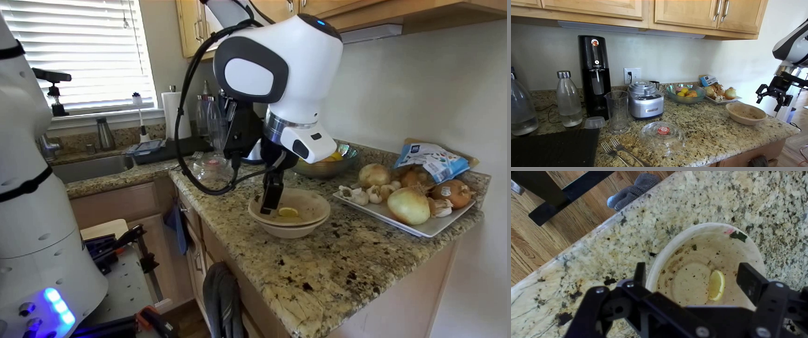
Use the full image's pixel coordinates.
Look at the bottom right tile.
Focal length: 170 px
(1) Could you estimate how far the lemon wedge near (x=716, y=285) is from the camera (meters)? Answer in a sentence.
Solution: The lemon wedge near (x=716, y=285) lies at roughly 0.288 m from the camera.
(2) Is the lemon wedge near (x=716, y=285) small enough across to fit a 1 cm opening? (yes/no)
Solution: no
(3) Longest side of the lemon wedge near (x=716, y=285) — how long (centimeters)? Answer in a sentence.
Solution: At full length, the lemon wedge near (x=716, y=285) measures close to 5.4 cm.
